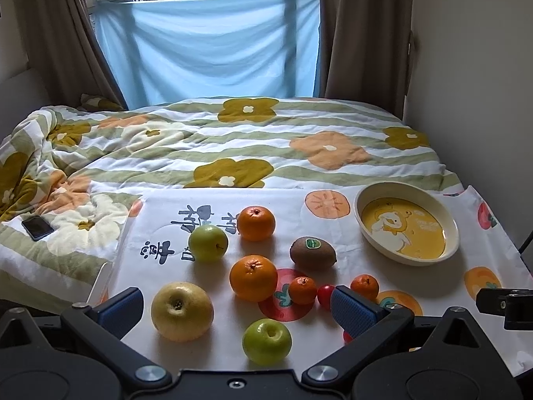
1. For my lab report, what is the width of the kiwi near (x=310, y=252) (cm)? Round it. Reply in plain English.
A grasp on the kiwi near (x=310, y=252) requires a jaw opening of about 4cm.
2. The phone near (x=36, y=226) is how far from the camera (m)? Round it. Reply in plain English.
Looking through the camera, the phone near (x=36, y=226) is about 0.77m away.
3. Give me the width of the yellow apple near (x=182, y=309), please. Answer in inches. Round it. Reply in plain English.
The true width of the yellow apple near (x=182, y=309) is 3in.
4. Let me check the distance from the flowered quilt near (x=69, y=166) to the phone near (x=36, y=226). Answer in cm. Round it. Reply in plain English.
In the real scene, the flowered quilt near (x=69, y=166) and the phone near (x=36, y=226) are separated by 32cm, point to point.
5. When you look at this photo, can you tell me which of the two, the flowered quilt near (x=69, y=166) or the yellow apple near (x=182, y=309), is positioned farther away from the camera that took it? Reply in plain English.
In this photo, of the flowered quilt near (x=69, y=166) and the yellow apple near (x=182, y=309), the more distant one is the flowered quilt.
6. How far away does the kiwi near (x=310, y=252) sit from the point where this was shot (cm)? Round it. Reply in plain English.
Along the camera's viewing axis, the kiwi near (x=310, y=252) is 38cm out.
